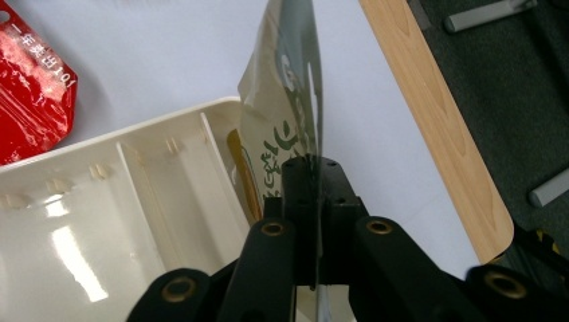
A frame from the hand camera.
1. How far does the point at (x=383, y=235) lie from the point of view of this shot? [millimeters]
67 mm.
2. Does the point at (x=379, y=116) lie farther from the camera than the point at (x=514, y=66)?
No.
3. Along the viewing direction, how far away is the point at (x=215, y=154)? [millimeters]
223 mm.
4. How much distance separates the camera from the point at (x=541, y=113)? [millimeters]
1261 mm.
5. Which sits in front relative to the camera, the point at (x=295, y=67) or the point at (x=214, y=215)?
The point at (x=295, y=67).
